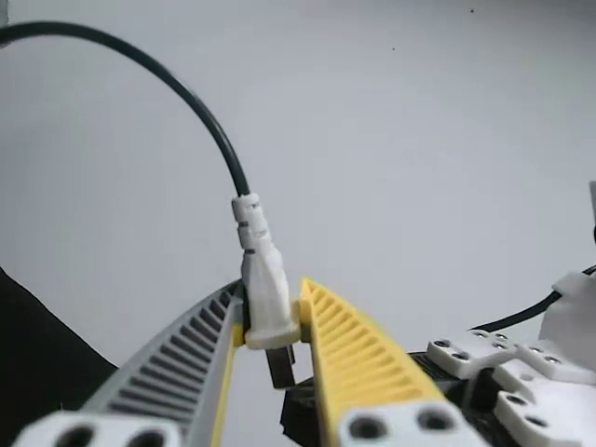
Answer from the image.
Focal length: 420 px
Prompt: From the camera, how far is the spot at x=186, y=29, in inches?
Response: 44.9 inches

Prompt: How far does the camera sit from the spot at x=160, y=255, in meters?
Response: 0.953 meters

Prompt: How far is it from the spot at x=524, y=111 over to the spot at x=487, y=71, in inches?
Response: 5.4 inches

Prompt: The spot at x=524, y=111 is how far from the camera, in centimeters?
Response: 104.1 centimeters

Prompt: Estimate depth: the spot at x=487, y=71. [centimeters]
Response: 107.2 centimeters

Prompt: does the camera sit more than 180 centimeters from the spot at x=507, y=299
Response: No

